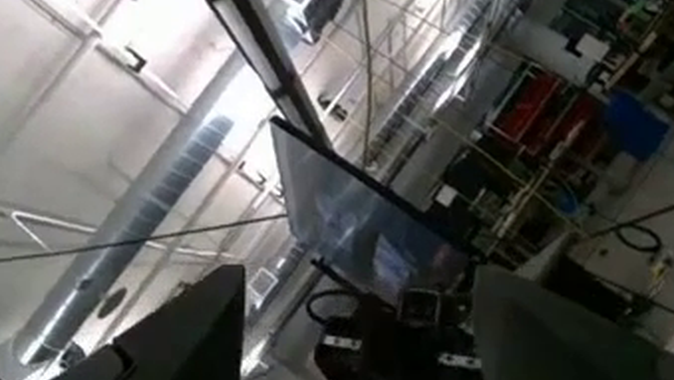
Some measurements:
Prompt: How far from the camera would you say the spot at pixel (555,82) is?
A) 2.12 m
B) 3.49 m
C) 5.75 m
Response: C

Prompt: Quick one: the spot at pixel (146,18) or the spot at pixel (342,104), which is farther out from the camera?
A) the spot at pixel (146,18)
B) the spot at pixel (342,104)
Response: B

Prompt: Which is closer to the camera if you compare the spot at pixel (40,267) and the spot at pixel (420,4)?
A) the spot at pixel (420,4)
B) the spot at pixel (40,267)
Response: B

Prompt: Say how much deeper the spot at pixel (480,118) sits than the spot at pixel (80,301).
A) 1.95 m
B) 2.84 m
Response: A

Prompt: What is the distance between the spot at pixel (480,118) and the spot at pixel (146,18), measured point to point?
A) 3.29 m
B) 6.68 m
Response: A

